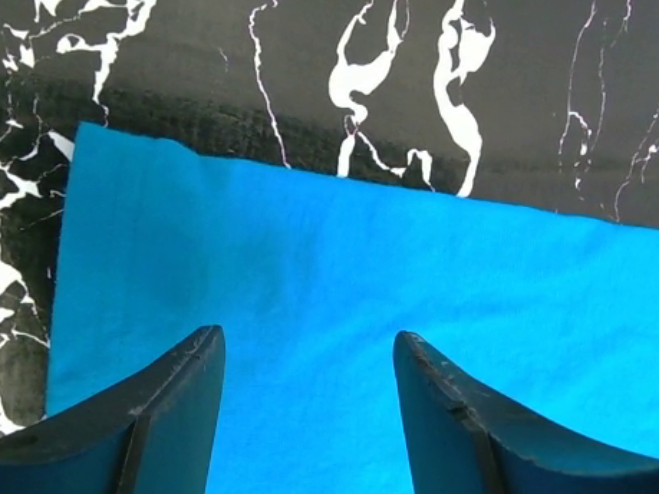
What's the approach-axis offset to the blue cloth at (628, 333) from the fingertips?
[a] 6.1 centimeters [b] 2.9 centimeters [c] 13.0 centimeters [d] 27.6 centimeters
[a]
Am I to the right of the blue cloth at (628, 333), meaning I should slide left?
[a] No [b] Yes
[a]
